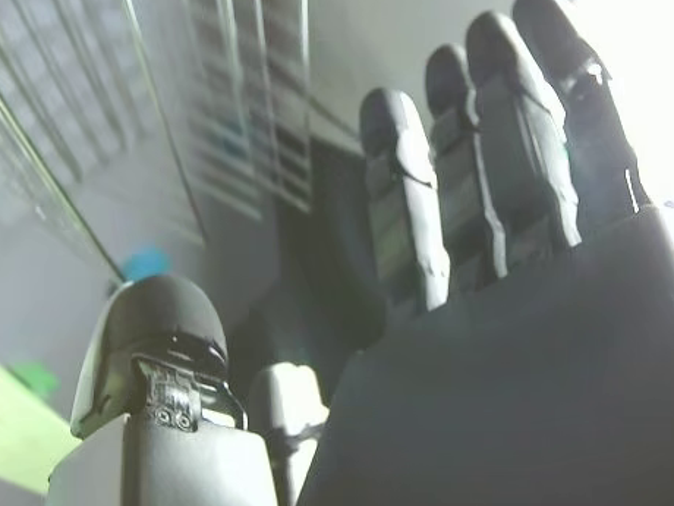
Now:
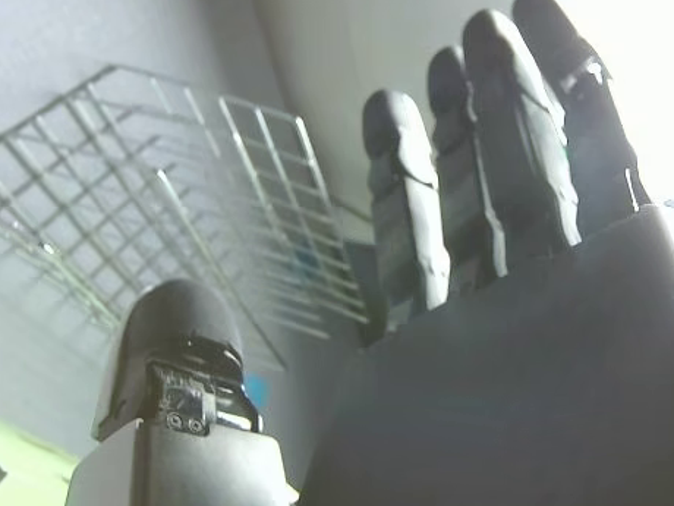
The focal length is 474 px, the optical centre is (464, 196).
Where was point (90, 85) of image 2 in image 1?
out of view
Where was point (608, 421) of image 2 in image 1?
on the gripper
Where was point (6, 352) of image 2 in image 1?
out of view
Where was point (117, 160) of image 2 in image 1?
out of view
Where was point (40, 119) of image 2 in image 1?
out of view
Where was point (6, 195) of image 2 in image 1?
out of view
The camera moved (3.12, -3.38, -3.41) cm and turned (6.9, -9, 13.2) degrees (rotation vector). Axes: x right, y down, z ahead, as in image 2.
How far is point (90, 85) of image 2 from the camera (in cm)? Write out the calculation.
In image 1: out of view, so can't triangulate
Depth by eye ~ 28.9 cm
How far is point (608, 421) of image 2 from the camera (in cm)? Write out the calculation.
In image 1: it moves with the camera, so can't triangulate
Depth by eye ~ 5.8 cm
